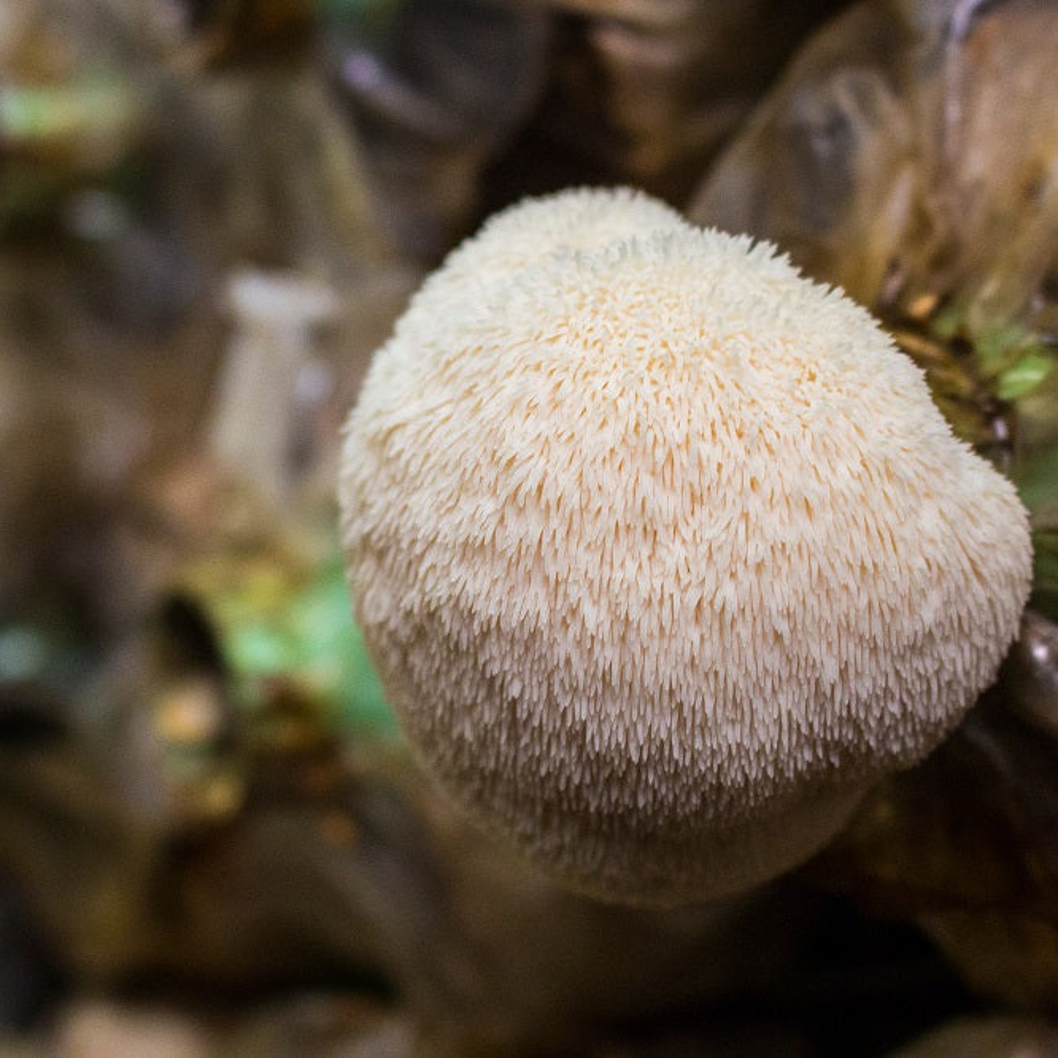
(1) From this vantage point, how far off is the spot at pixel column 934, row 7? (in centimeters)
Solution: 28.9
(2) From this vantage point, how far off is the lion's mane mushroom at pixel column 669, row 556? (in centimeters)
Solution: 22.7
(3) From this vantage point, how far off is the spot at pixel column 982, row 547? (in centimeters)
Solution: 23.4
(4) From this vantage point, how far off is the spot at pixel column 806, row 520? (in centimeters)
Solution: 22.6
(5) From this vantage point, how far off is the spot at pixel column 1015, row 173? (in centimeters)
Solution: 27.4
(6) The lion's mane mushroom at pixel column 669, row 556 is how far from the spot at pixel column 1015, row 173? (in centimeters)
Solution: 10.1
